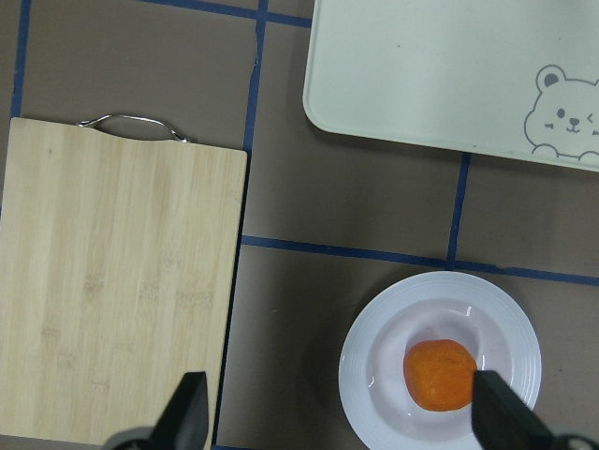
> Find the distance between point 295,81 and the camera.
18.4 inches
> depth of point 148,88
18.0 inches
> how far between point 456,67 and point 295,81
7.0 inches
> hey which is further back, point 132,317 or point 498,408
point 132,317
